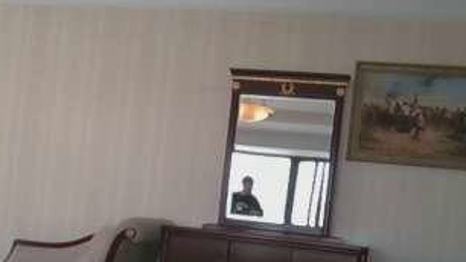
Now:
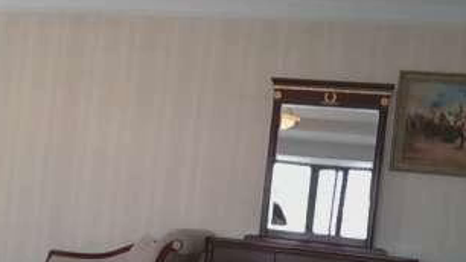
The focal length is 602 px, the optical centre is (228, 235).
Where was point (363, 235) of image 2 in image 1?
[318, 223]
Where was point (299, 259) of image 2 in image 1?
[254, 247]
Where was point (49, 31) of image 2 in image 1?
[13, 22]
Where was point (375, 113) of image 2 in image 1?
[331, 103]
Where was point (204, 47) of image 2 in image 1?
[165, 38]
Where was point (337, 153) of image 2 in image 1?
[295, 143]
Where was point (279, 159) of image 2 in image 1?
[238, 149]
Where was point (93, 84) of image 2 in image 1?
[57, 75]
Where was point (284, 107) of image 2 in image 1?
[242, 97]
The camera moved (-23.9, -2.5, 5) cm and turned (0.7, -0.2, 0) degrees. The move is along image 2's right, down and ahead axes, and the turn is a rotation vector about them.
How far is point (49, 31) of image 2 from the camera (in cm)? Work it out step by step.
Same point in image 1: (13, 22)
Lens distortion: small
Without the rotation = (13, 22) rotated by (-0.7, 0.2, 0) degrees = (16, 30)
Parallax in x = 16 - 49 = -33 px
Pixels from centre = 16 - 228 = -212 px
Depth = (focal length · move right - pixels from centre · move ahead) / parallax = (602 · (-23.9) - (-212) · 5) / (-33) = (-14387.8 - (-1060)) / (-33) = -13327.8 / (-33) = 403.9 cm
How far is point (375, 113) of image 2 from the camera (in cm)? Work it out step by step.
Same point in image 1: (331, 103)
Lens distortion: small
Without the rotation = (331, 103) rotated by (-0.7, 0.2, 0) degrees = (333, 111)
Parallax in x = 333 - 375 = -42 px
Pixels from centre = 333 - 228 = 105 px
Depth = (focal length · move right - pixels from centre · move ahead) / parallax = (602 · (-23.9) - 105 · 5) / (-42) = (-14387.8 - 525) / (-42) = -14912.8 / (-42) = 355.1 cm
